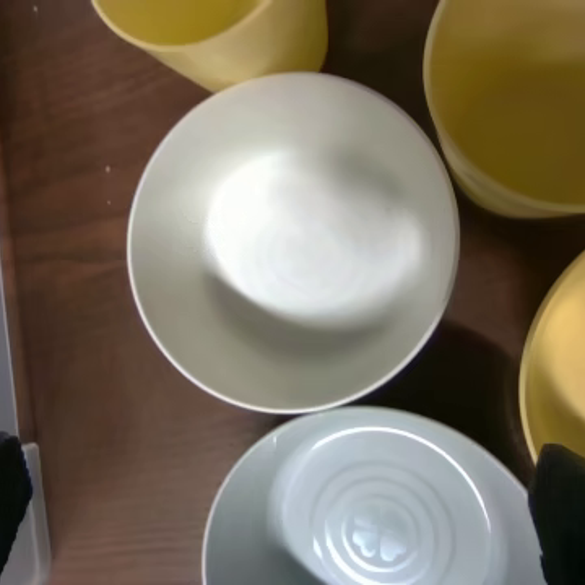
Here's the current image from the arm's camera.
Laterally, the white bowl at (288, 322) lies away from the gripper tips by 0.6 cm right.
To touch the yellow cup at (228, 41), the robot must shift its gripper 1.4 cm left, 7.4 cm up and 10.2 cm forward.
In the pointing direction, the distance still to close between the jaws and the white bowl at (288, 322) is 13.1 cm.
